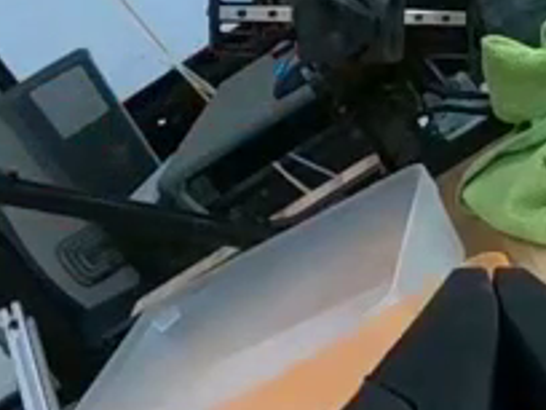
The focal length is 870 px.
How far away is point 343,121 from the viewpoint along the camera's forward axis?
0.773m

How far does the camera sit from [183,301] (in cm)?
68.3

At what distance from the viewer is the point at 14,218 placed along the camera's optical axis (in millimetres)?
910

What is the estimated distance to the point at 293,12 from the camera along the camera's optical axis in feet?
1.933

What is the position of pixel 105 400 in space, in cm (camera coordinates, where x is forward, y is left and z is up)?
(62.7, 11.0, -13.2)

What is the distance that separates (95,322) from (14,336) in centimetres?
8.2

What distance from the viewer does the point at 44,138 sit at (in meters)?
2.482

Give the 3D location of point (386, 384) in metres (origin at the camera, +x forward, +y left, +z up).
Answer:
(0.074, -0.010, -0.015)

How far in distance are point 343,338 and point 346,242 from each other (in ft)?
0.656

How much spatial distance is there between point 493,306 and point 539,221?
1.496ft

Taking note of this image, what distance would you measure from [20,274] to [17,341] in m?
0.059

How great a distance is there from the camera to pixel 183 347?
2.204ft

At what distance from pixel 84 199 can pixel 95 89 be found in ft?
5.555

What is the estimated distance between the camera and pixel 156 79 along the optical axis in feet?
12.727

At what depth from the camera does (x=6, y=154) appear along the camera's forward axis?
2500 mm

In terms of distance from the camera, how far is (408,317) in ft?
1.425

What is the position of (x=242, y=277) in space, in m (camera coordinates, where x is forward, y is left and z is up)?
(0.671, 0.020, -0.053)
